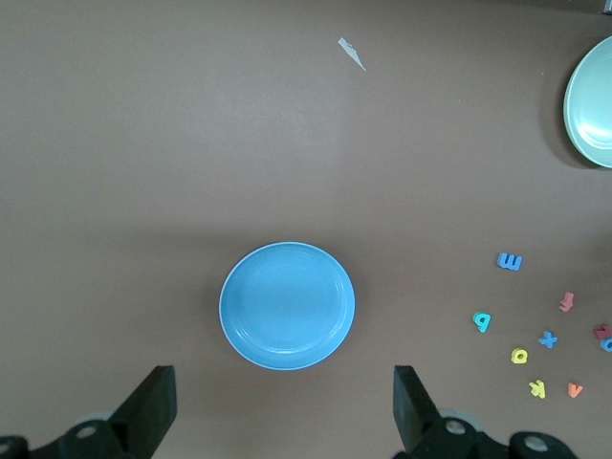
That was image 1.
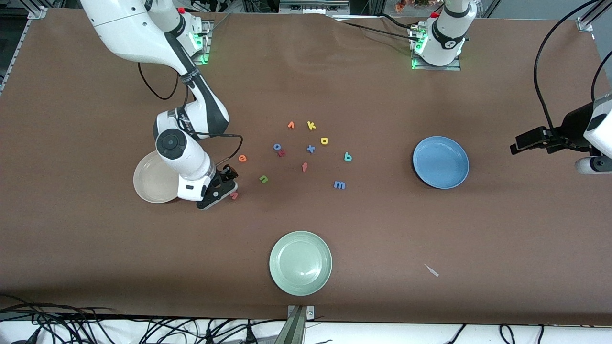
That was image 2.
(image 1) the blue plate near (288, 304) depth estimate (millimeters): 558
